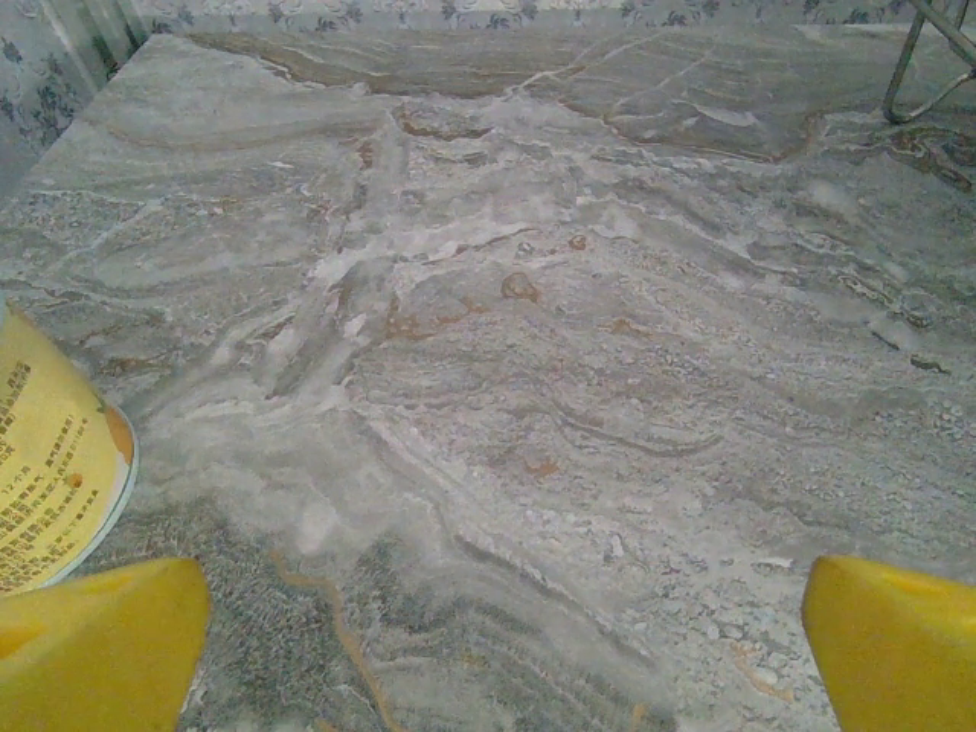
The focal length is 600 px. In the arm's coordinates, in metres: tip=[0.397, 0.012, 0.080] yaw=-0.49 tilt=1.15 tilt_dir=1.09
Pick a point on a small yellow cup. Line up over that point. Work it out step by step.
Small yellow cup: at (54, 473)
Where the gripper would land: (510, 687)
Gap right in the image ~ -0.113 m
Gap up in the image ~ 0.043 m
Image right, in the arm's axes = (cos(yaw), sin(yaw)) = (cos(-0.49), sin(-0.49)) = (0.882, -0.471)
Image up, in the arm's axes = (-sin(yaw), cos(yaw)) = (0.471, 0.882)
Move = gap right * image right + gap up * image up = -0.113 * (0.882, -0.471) + 0.043 * (0.471, 0.882) = (-0.079, 0.091) m
Goal = tip + move = (0.397, 0.012) + (-0.079, 0.091) = (0.318, 0.103) m
Distance to move = sqrt((-0.079)**2 + 0.091**2) = 0.121 m
Lined up already (within 0.02 m)? 0.121 >= 0.02, so no
